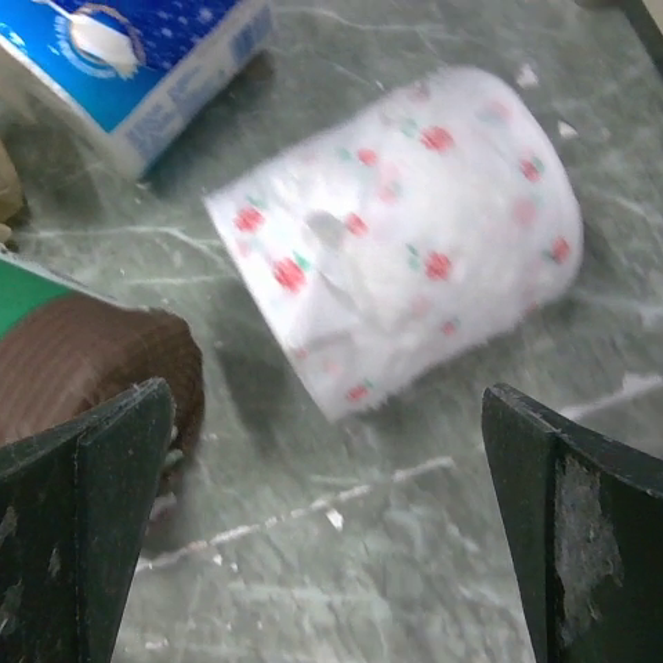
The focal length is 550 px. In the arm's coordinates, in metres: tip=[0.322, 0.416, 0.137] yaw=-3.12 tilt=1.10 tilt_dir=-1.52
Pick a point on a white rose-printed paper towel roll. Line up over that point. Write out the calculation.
White rose-printed paper towel roll: at (397, 241)
Going straight down, the gripper lands at: (345, 402)
Error right in the image: about 0.018 m
Error up in the image: about 0.051 m
Image right, in the arm's axes = (cos(yaw), sin(yaw)) = (cos(-3.12), sin(-3.12)) = (-1.000, -0.022)
Image up, in the arm's axes = (-sin(yaw), cos(yaw)) = (0.022, -1.000)
Move = error right * image right + error up * image up = 0.018 * (-1.000, -0.022) + 0.051 * (0.022, -1.000) = (-0.017, -0.051) m
Goal = tip + move = (0.322, 0.416) + (-0.017, -0.051) = (0.305, 0.365) m
Length of the move = sqrt((-0.017)^2 + (-0.051)^2) = 0.054 m
Lined up already (within 0.02 m)? 0.054 >= 0.02, so no
